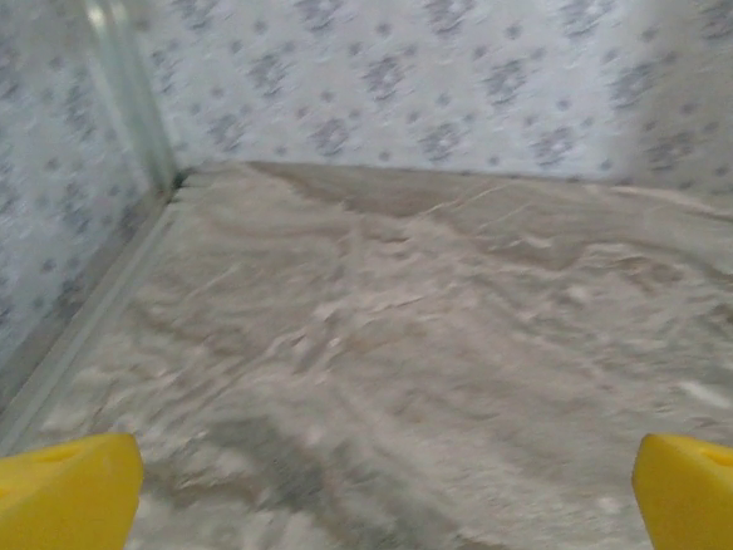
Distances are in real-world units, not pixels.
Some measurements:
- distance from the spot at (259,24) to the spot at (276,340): 0.299 meters.
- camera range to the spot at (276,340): 0.373 meters.
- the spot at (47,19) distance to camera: 0.411 meters.
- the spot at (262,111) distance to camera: 0.521 meters.
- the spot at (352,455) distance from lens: 0.304 meters.
